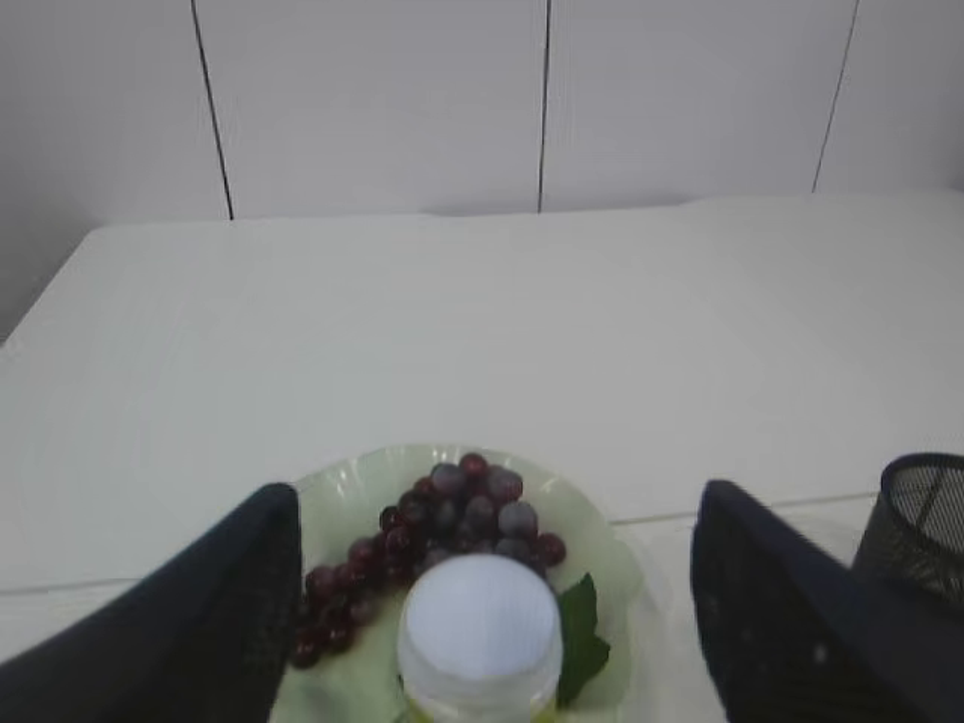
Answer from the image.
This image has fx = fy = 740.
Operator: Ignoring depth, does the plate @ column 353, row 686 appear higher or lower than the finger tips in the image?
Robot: lower
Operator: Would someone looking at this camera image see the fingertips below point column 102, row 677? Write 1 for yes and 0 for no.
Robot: 0
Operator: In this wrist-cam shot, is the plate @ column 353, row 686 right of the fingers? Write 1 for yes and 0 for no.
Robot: 0
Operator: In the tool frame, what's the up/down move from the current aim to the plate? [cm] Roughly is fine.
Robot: 23 cm down
